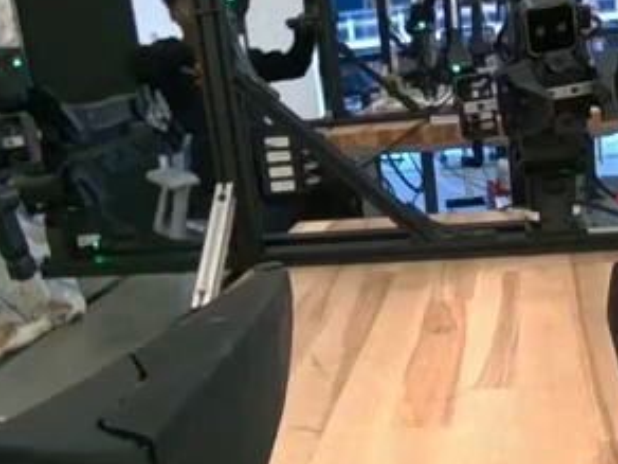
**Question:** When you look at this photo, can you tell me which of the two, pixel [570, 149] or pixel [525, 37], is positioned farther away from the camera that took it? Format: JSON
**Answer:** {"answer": "pixel [570, 149]"}

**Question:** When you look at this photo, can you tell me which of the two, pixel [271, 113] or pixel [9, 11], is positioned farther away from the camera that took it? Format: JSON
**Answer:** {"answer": "pixel [9, 11]"}

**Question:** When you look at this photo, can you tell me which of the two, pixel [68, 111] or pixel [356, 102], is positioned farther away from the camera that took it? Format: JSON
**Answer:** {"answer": "pixel [356, 102]"}

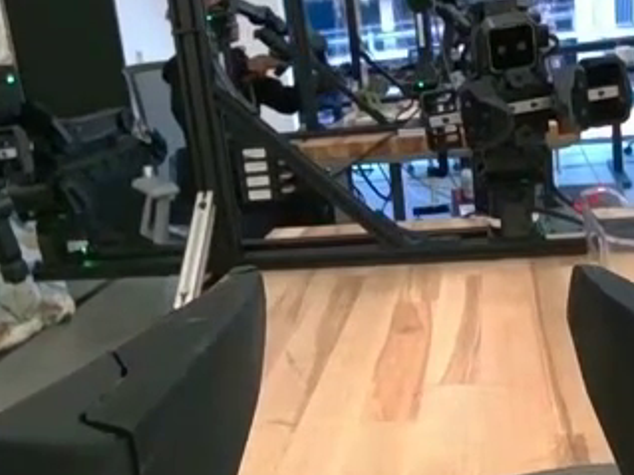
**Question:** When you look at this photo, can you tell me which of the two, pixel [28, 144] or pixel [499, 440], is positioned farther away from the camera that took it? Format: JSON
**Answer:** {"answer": "pixel [28, 144]"}

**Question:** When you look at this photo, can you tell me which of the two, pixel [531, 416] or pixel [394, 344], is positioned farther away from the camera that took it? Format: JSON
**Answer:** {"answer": "pixel [394, 344]"}

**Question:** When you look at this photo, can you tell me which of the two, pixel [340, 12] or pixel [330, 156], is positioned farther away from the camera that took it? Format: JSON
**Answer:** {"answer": "pixel [340, 12]"}

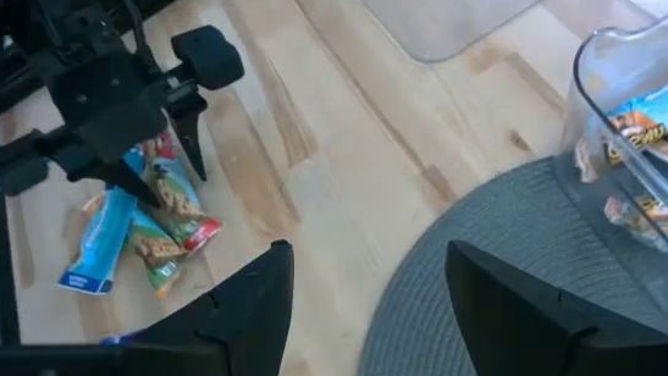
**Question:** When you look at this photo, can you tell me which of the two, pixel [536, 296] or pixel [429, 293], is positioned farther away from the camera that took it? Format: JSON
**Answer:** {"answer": "pixel [429, 293]"}

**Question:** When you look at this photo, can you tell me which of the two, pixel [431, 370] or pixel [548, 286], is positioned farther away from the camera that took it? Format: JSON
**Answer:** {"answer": "pixel [431, 370]"}

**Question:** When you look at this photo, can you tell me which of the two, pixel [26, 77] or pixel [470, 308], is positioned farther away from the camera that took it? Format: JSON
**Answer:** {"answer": "pixel [26, 77]"}

